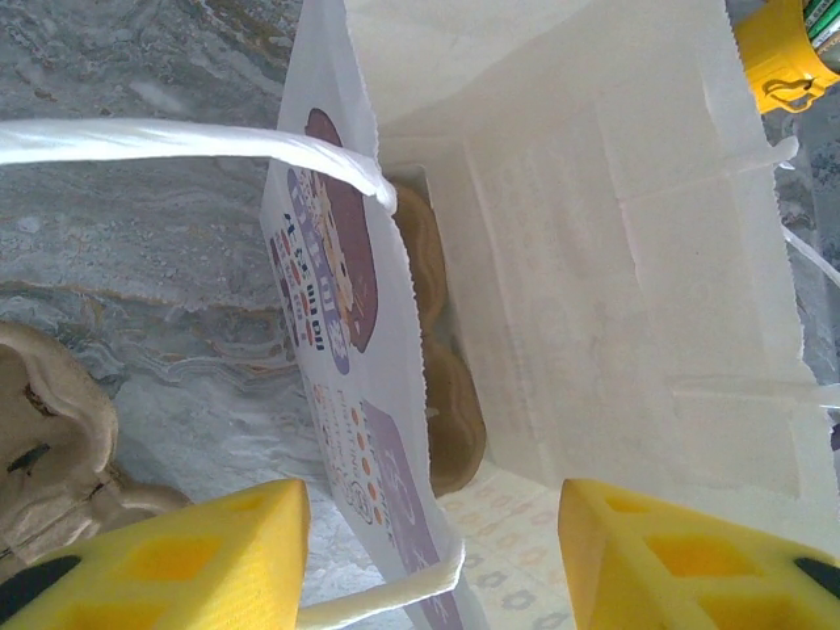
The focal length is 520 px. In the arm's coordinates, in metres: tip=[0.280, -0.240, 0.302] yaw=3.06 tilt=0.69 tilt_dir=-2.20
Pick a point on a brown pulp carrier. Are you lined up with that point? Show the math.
Brown pulp carrier: pixel (440, 395)
Going straight down, the gripper lands at: (272, 414)
Offset right in the image ≈ 0.112 m
Offset up in the image ≈ 0.012 m
Image right, in the arm's axes = (cos(yaw), sin(yaw)) = (cos(3.06), sin(3.06)) = (-0.997, 0.082)
Image up, in the arm's axes = (-sin(yaw), cos(yaw)) = (-0.082, -0.997)
Move = offset right × image right + offset up × image up = 0.112 × (-0.997, 0.082) + 0.012 × (-0.082, -0.997) = (-0.113, -0.003) m
Target = tip + move = (0.280, -0.240) + (-0.113, -0.003) = (0.167, -0.243) m
Distance to move = √((-0.113)² + (-0.003)²) = 0.113 m
Lined up (within 0.02 m)? 0.113 ≥ 0.02, so no
